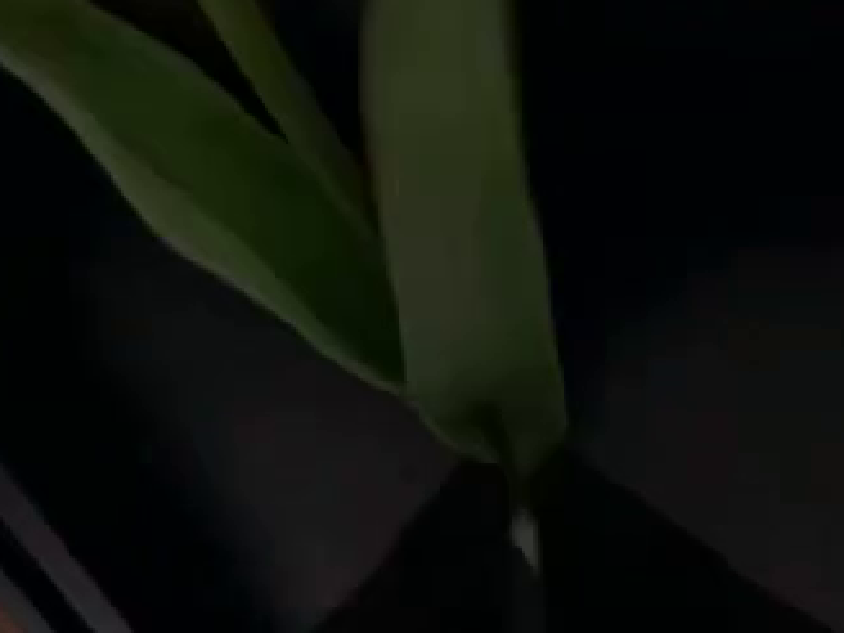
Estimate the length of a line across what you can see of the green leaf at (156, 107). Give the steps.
True size ~ 1.6 cm
Endpoints: (106, 167), (191, 67)
Size in the image = sqrt((191 - 106)**2 + (167 - 67)**2) = 131 px
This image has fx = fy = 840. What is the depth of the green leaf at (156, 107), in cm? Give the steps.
Depth = focal length * true size / size in the image = 840 * 1.6 / 131 = 10.3 cm
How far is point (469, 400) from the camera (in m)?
0.105
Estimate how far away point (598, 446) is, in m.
0.129
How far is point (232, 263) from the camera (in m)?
0.105
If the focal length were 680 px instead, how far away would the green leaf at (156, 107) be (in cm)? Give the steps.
Depth = focal length * true size / size in the image = 680 * 1.6 / 131 = 8.3 cm
